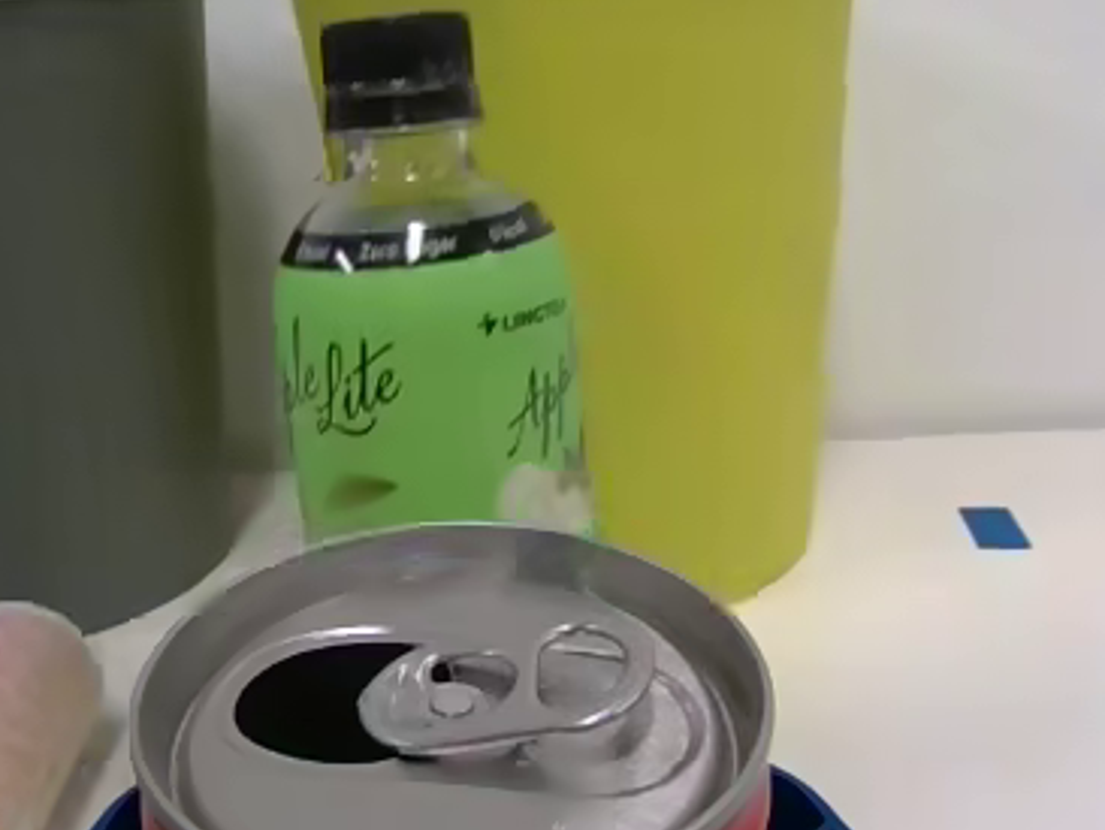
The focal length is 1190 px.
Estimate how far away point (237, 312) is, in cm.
56.7
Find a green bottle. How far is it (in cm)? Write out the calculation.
Pixel: (421, 330)
Opposite edges: (277, 292), (562, 267)
Size in pixels = √((562 - 277)² + (292 - 267)²) = 286 px
Physical size ≈ 5.6 cm
Depth = focal length · physical size / size in pixels = 1190 · 5.6 / 286 = 23.3 cm
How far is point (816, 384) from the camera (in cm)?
43.0
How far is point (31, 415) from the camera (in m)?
0.406
